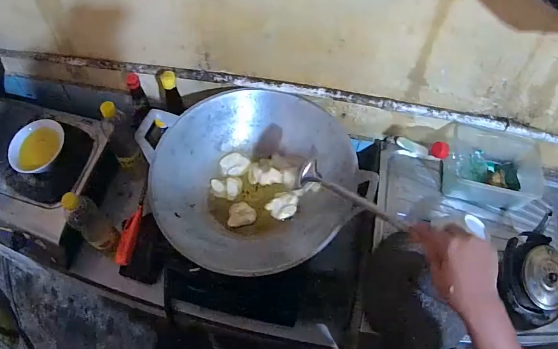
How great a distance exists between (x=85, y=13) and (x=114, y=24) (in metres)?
0.081

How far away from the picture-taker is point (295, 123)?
801 mm

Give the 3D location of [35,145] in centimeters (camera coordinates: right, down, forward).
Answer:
(-57.8, -5.6, 78.6)

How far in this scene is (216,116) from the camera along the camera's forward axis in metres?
0.812

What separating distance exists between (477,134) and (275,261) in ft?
1.683

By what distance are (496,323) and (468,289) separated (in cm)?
5.6

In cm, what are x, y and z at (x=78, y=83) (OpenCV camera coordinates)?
(-54.6, -23.8, 92.5)

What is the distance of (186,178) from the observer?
755 mm

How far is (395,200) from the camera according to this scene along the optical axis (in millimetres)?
805

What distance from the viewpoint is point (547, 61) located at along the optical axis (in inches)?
23.74

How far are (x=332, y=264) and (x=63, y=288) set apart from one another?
121.2cm

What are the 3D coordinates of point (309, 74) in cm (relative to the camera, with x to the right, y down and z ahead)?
(6.2, -20.2, 76.6)

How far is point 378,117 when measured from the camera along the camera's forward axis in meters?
0.846

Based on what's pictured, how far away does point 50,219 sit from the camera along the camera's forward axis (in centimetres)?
76.0

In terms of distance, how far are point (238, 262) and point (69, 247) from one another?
0.420m

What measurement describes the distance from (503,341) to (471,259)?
107 mm

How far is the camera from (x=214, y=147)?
32.72 inches

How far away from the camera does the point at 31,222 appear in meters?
0.756
